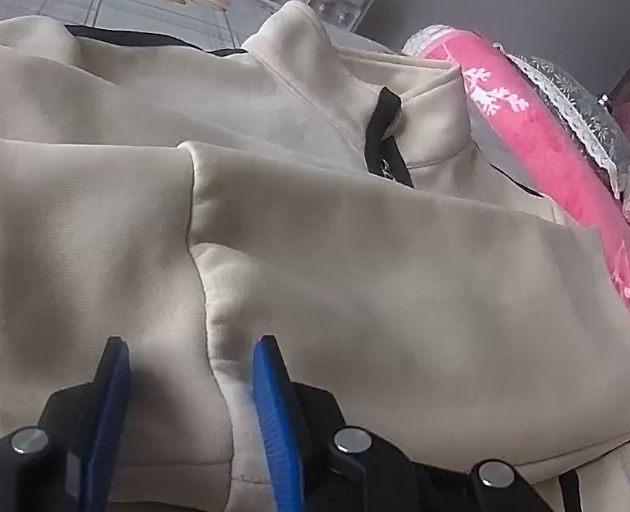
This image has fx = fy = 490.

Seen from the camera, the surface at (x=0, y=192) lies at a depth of 11.4 cm.
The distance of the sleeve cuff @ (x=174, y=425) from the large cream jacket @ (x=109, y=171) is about 8.1 cm.
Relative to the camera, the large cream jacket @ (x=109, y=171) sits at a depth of 14.0 cm.
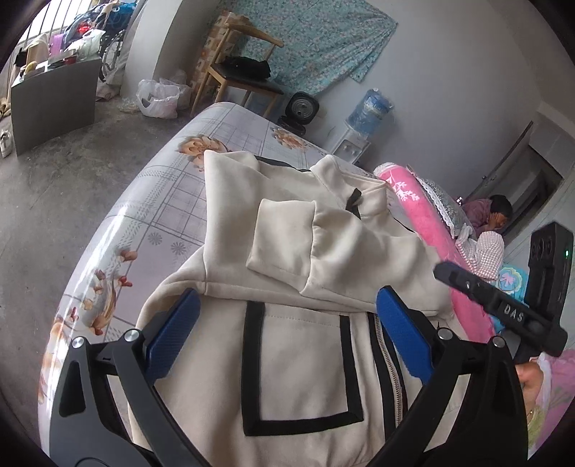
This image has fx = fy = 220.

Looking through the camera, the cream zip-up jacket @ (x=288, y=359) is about 16.9 cm away.
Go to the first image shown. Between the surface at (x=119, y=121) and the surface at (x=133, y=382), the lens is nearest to the surface at (x=133, y=382).
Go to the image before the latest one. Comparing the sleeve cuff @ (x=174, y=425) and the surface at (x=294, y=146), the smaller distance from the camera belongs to the sleeve cuff @ (x=174, y=425).
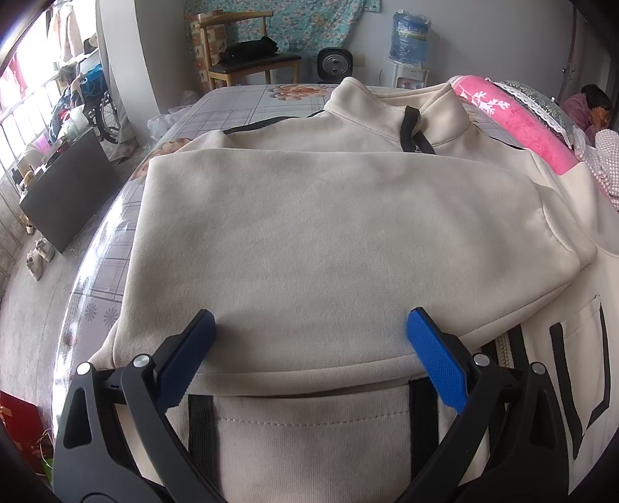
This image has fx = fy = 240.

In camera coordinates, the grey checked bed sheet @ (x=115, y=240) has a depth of 15.2 cm.
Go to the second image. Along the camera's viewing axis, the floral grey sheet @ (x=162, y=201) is 21.4 cm out.
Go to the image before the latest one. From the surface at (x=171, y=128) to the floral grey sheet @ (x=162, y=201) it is 117.7 cm.
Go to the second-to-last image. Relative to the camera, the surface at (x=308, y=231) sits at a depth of 25.1 cm.
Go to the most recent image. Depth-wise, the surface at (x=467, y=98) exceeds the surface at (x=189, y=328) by 34.4 cm.
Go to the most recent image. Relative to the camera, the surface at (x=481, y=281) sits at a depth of 11.9 cm.
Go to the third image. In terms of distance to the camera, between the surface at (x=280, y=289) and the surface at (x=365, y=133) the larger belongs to the surface at (x=365, y=133).
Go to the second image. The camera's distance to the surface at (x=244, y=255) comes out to 21.2 cm.
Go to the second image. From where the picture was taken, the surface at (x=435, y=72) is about 131.2 cm away.
